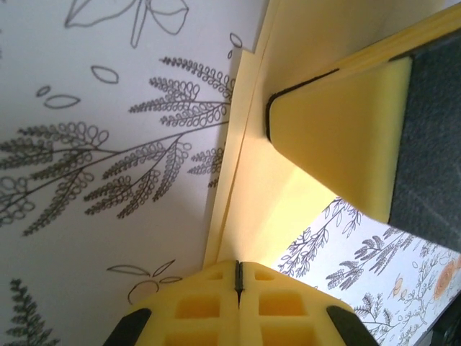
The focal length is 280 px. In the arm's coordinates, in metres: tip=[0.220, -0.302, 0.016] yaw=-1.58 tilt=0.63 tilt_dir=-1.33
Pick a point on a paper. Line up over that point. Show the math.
Paper: at (272, 200)
Spot straight below the gripper: (232, 270)
Error right in the picture ~ 0.018 m
Error up in the picture ~ 0.022 m
Picture right, in the arm's axes = (cos(yaw), sin(yaw)) = (cos(-1.58), sin(-1.58)) = (-0.009, -1.000)
Picture up, in the arm's axes = (-sin(yaw), cos(yaw)) = (1.000, -0.009)
Move = error right * picture right + error up * picture up = 0.018 * (-0.009, -1.000) + 0.022 * (1.000, -0.009) = (0.022, -0.018) m
Target = tip + move = (0.220, -0.302) + (0.022, -0.018) = (0.242, -0.320) m
Length of the move = sqrt(0.022**2 + (-0.018)**2) = 0.028 m
Lined up before the move (within 0.02 m)? 0.028 >= 0.02, so no
